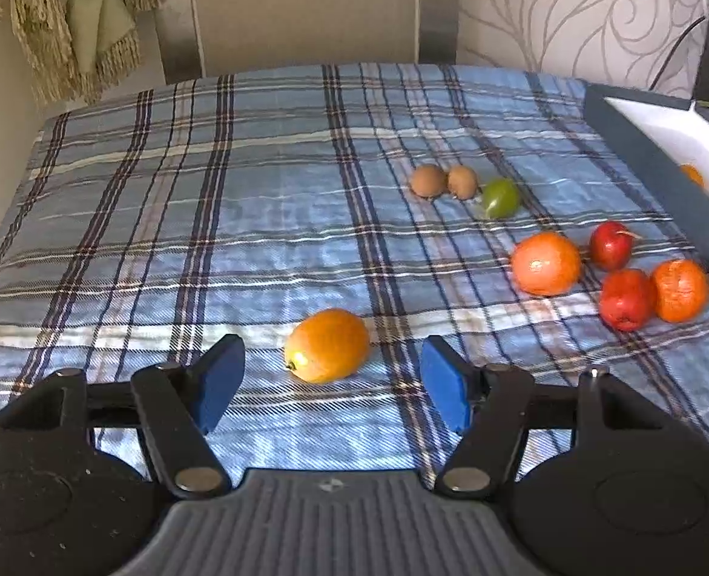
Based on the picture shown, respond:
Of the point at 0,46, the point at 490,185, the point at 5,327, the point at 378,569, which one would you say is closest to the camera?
the point at 378,569

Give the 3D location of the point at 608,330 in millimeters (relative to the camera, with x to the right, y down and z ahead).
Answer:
(139, 26, 220)

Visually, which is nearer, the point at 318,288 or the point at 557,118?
the point at 318,288

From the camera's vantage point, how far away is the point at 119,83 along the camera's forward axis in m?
0.480

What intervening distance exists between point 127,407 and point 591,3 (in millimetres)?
757

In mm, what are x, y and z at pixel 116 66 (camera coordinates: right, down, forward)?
(-272, -248, 420)

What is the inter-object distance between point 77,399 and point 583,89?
22.31 inches

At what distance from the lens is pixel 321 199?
30.9 cm

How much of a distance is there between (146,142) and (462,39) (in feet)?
1.503

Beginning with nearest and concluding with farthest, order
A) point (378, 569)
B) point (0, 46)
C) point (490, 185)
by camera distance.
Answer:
point (378, 569)
point (490, 185)
point (0, 46)

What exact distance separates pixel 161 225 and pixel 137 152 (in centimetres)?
13.2

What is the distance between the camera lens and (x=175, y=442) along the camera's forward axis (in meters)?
0.071

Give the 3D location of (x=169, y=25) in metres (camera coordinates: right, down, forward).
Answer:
(-0.231, -0.323, 0.462)

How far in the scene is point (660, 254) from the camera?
265mm

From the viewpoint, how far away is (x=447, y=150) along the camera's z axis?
1.197 feet

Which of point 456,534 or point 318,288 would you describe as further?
point 318,288

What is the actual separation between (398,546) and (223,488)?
1.09 inches

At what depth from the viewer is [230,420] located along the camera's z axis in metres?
0.183

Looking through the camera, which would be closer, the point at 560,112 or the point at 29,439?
the point at 29,439

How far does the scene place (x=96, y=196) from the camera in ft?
1.041

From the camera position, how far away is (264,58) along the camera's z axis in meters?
0.520

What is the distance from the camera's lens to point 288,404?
191mm

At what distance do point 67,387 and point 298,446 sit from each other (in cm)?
11.1
